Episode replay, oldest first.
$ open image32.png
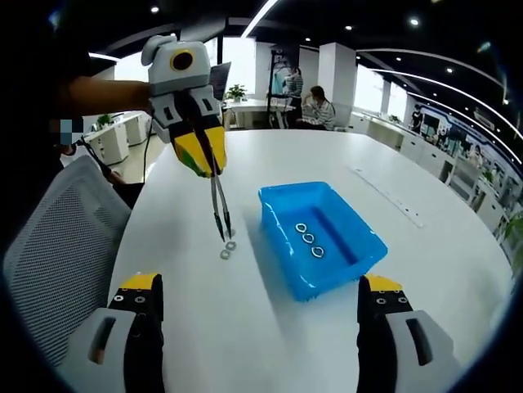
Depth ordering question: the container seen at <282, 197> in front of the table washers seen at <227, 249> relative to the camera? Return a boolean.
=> false
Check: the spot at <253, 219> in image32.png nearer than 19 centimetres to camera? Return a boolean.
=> false
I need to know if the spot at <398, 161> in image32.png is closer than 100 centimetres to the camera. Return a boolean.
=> true
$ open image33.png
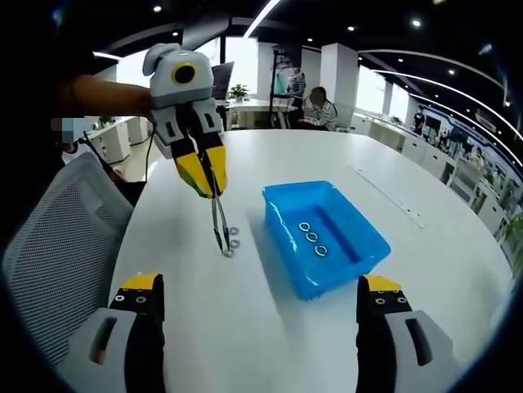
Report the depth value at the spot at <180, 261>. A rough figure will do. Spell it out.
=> twenty centimetres
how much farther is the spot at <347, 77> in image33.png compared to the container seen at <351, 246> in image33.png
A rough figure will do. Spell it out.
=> two hundred eighty centimetres
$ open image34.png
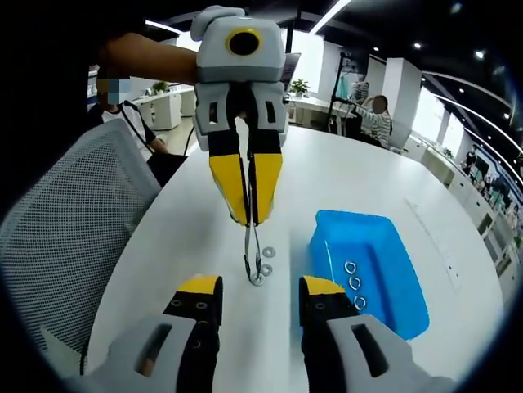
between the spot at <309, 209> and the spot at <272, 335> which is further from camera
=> the spot at <309, 209>
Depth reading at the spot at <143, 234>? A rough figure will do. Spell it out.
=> twenty centimetres
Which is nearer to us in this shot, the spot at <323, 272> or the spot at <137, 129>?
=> the spot at <323, 272>
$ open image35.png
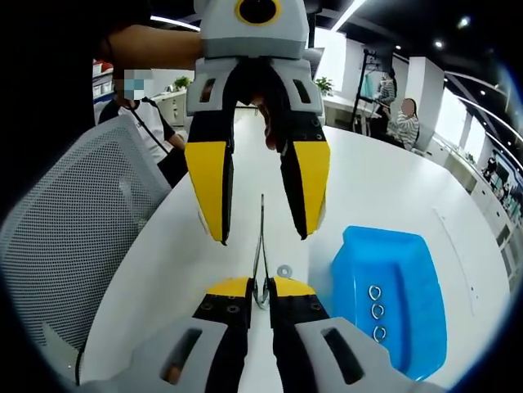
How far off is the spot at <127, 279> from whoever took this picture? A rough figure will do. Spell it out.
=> fourteen centimetres
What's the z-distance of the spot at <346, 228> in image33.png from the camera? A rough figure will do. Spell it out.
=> twenty-four centimetres
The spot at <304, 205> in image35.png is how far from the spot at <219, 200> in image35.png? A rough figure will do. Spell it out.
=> four centimetres
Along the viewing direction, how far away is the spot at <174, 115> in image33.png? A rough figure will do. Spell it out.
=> sixteen centimetres
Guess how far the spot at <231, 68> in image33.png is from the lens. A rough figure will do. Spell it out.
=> sixty-eight centimetres
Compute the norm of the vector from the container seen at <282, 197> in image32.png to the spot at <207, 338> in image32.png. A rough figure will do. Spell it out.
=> twenty-three centimetres
